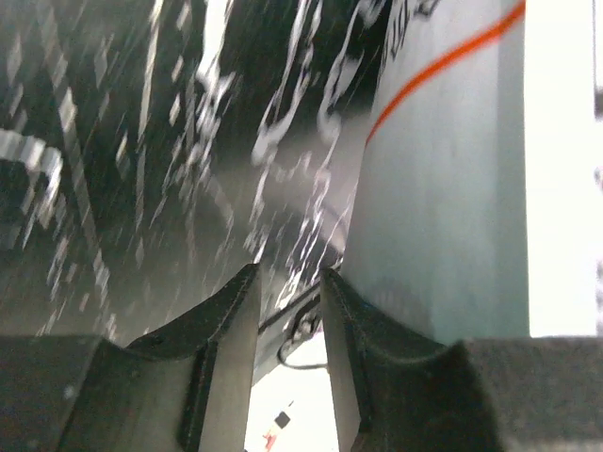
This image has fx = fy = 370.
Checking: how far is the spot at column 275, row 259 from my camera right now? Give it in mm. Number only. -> 239
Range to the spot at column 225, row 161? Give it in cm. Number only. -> 14.2
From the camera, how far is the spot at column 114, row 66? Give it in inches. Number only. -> 3.5
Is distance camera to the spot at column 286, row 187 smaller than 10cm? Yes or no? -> No.
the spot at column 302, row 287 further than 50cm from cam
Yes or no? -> No.
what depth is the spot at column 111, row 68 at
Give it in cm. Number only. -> 8.8
